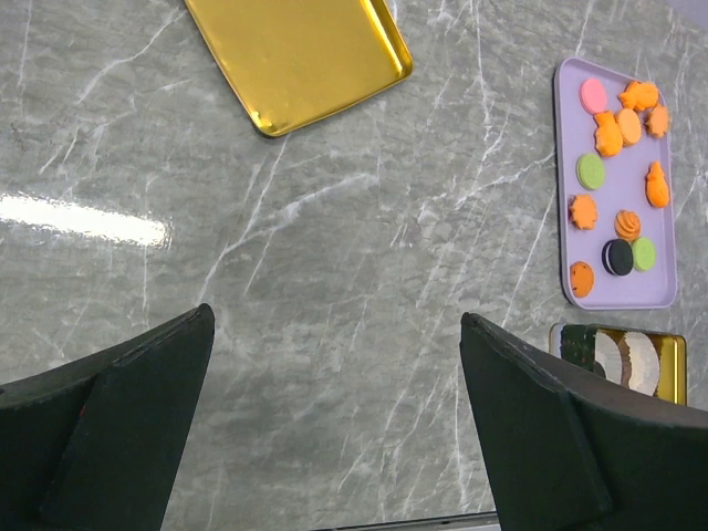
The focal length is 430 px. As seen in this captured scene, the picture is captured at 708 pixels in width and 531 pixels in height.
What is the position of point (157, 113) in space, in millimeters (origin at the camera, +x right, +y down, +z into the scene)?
(-147, -117, 325)

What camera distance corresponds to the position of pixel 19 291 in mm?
281

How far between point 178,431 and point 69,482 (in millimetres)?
47

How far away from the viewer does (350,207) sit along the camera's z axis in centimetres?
39.1

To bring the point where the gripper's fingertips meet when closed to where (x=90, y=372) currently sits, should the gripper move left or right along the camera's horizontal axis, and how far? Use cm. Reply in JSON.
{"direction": "left", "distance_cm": 4.8}

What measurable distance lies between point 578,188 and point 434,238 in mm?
225

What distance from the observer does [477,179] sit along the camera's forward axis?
45.8cm

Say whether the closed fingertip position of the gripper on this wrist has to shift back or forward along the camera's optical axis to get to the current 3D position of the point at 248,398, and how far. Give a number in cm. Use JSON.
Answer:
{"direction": "forward", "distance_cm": 19.1}

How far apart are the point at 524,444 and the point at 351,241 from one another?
0.997 feet

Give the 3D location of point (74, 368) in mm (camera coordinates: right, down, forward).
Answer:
(-59, 21, 91)

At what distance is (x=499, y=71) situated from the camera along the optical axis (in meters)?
0.483

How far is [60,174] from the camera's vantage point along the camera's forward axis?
29.5 centimetres

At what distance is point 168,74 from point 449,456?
41.7 cm

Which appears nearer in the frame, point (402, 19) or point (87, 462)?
point (87, 462)

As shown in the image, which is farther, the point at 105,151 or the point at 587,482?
the point at 105,151

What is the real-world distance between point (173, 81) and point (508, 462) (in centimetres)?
34.6

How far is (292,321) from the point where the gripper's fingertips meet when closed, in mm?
217

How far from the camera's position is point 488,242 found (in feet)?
1.505

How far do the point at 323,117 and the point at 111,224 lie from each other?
190 millimetres

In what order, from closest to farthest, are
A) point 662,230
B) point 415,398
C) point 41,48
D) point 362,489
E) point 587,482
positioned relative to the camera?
point 587,482
point 41,48
point 362,489
point 415,398
point 662,230

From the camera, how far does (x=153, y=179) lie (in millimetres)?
321

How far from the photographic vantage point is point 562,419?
7.7 cm

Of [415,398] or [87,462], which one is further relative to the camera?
[415,398]

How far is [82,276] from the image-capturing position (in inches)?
11.70

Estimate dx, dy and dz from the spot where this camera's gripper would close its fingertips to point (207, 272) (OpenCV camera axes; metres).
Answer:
(-0.106, -0.014, 0.184)

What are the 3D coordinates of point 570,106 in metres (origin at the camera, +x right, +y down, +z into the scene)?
(0.268, -0.198, 0.527)

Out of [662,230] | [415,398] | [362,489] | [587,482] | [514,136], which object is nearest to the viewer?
[587,482]
